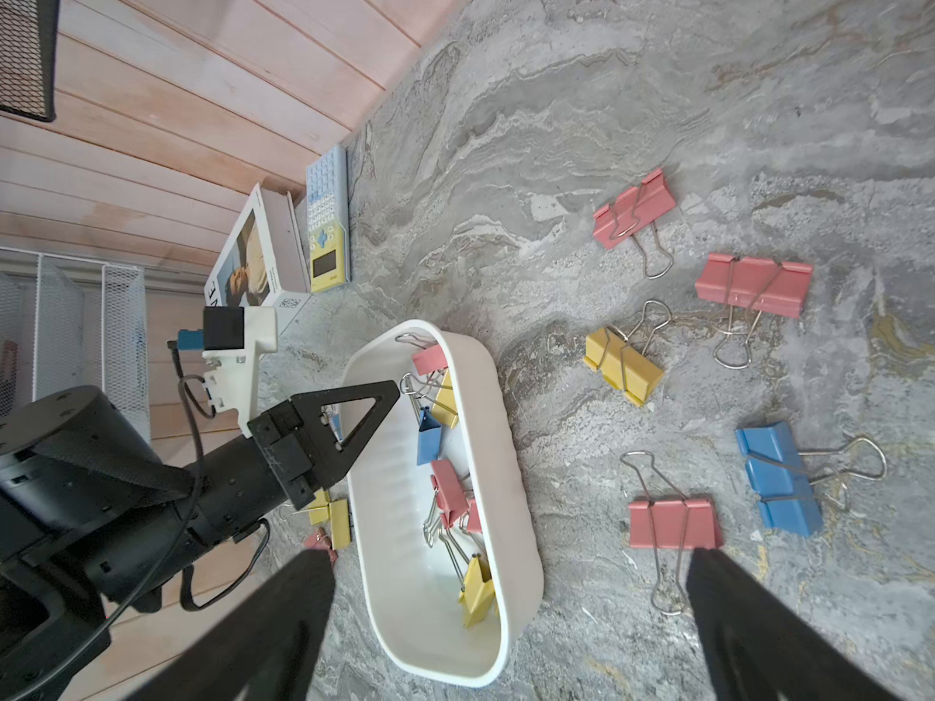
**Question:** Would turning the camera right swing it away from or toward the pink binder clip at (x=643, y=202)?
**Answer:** toward

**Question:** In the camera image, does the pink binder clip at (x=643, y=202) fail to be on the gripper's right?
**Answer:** no

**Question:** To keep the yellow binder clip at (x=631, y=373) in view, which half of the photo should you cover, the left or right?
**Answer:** left

